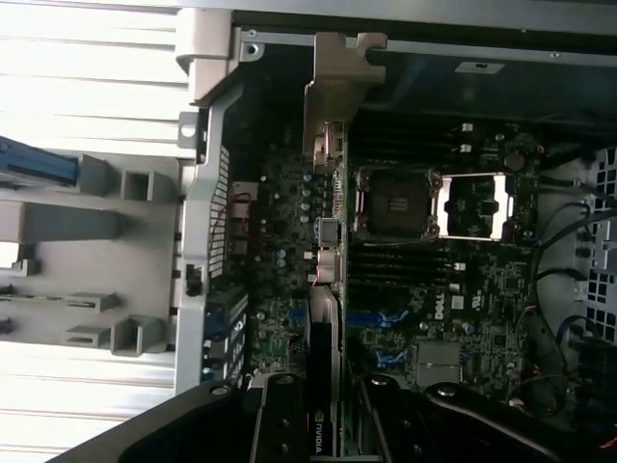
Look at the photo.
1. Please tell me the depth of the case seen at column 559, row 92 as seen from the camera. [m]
0.298
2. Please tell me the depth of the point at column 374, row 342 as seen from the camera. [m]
0.384
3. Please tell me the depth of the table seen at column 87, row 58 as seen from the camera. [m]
0.404
